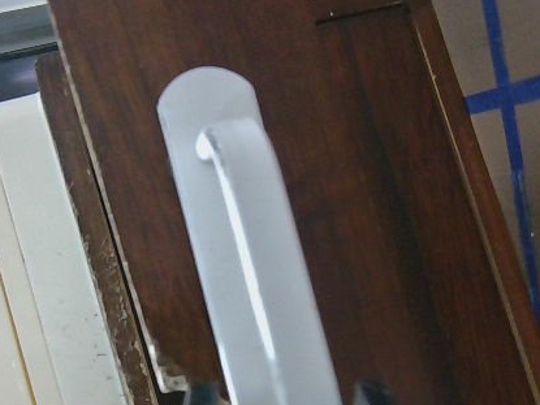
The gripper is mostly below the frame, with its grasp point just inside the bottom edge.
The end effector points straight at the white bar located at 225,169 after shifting 16 millimetres left and 60 millimetres up.
